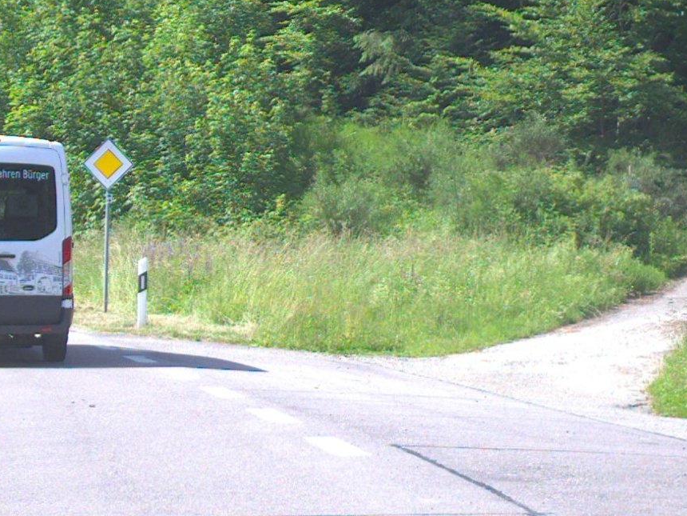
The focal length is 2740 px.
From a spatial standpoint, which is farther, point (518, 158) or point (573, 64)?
point (573, 64)

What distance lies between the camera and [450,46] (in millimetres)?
66552

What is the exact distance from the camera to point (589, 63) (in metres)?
61.1

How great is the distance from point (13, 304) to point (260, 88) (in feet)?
113

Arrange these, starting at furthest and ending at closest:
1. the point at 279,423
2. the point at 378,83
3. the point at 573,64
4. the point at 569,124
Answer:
the point at 378,83 → the point at 573,64 → the point at 569,124 → the point at 279,423

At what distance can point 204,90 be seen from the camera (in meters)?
58.0

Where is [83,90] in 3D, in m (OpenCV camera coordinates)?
(-5.77, -3.68, 60.66)

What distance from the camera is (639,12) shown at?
2502 inches

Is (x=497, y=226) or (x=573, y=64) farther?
(x=573, y=64)

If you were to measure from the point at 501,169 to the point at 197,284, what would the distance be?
33.1 ft

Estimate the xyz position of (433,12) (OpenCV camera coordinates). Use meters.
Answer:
(2.21, -5.99, 67.40)

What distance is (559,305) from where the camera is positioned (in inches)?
1721

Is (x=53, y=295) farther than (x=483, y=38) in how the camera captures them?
No

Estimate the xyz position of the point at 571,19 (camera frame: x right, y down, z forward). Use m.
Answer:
(5.02, -5.20, 60.34)

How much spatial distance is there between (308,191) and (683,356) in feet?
64.1

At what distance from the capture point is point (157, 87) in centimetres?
6360

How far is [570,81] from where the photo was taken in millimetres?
59546

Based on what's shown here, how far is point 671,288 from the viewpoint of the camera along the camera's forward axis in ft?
162

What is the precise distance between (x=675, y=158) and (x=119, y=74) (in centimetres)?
1261

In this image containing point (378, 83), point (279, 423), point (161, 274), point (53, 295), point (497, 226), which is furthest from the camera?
point (378, 83)

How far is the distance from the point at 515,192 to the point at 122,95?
12064 millimetres

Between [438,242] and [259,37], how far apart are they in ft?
71.4

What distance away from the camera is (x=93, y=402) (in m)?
23.4
